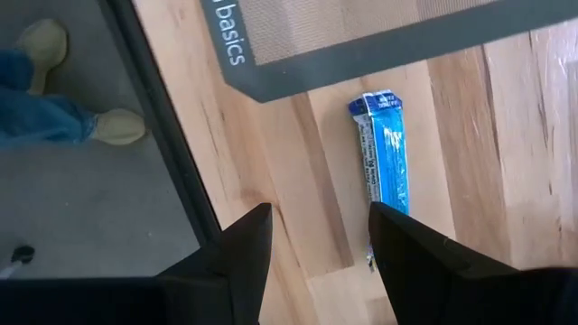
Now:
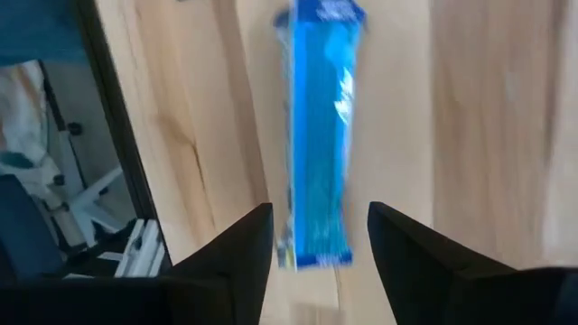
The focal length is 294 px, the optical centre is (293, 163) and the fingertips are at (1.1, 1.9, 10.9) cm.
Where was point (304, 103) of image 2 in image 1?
[383, 161]
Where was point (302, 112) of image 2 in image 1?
[383, 167]
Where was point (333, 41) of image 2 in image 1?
[391, 120]
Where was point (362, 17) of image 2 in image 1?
[401, 103]
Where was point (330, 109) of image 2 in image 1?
[396, 164]
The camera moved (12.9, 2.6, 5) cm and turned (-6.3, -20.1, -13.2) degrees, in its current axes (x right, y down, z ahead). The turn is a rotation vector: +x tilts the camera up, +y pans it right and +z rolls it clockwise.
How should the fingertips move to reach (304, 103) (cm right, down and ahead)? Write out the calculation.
Same point in image 1: (383, 161)
Lens distortion: small
With the camera's turn undone = (383, 161) rotated by (6.3, 20.1, 13.2) degrees = (517, 163)
Parallax in x = 517 - 304 = 213 px
Pixels from centre = 517 - 293 = 224 px
Depth = (focal length * move right - pixels from centre * move ahead) / parallax = (294 * 12.9 - 224 * 5) / 213 = (3792.6 - 1120) / 213 = 2672.6 / 213 = 12.5 cm
Right of the camera = (x - centre x) * depth / focal length = (304 - 293) * 12.5 / 294 = 0.5 cm
Down from the camera = (y - centre y) * depth / focal length = (103 - 163) * 12.5 / 294 = -2.6 cm
From the fingertips = (right, down, depth) - fingertips = (0.5, -2.6, 12.5) - (1.1, 1.9, 10.9) = (-0.6, -4.5, 1.6) cm
Between the fingers? no
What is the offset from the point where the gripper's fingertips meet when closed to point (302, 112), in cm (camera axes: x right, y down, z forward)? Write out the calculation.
Same point in image 1: (383, 167)
Lens distortion: small
With the camera's turn undone = (383, 167) rotated by (6.3, 20.1, 13.2) degrees = (514, 170)
Parallax in x = 514 - 302 = 212 px
Pixels from centre = 514 - 293 = 221 px
Depth = (focal length * move right - pixels from centre * move ahead) / parallax = (294 * 12.9 - 221 * 5) / 212 = (3792.6 - 1105) / 212 = 2687.6 / 212 = 12.7 cm
Right of the camera = (x - centre x) * depth / focal length = (302 - 293) * 12.7 / 294 = 0.4 cm
Down from the camera = (y - centre y) * depth / focal length = (112 - 163) * 12.7 / 294 = -2.2 cm
From the fingertips = (right, down, depth) - fingertips = (0.4, -2.2, 12.7) - (1.1, 1.9, 10.9) = (-0.7, -4.1, 1.8) cm
Between the fingers? no
